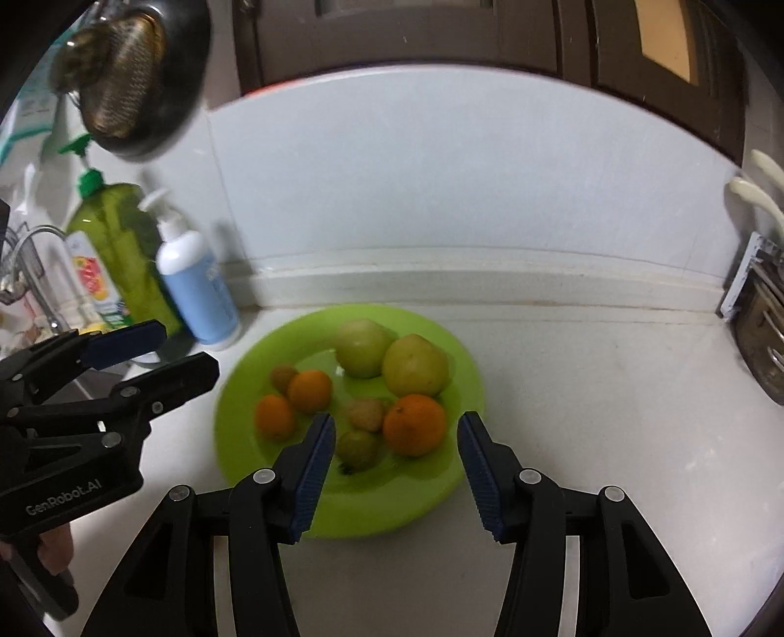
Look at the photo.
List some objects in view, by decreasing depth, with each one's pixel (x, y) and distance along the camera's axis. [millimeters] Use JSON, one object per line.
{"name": "small green fruit", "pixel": [361, 345], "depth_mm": 239}
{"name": "small brown fruit", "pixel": [281, 376], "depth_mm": 238}
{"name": "blue white pump bottle", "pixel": [189, 270], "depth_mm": 232}
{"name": "orange fruit", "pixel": [309, 392], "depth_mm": 220}
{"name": "small green fruit", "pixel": [412, 364], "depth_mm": 212}
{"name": "small brown fruit", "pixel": [366, 414], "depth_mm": 206}
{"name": "orange fruit", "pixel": [275, 420], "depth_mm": 205}
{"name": "small green fruit", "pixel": [357, 450], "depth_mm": 188}
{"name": "orange fruit", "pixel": [415, 425], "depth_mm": 184}
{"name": "green plate", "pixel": [388, 496], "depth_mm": 175}

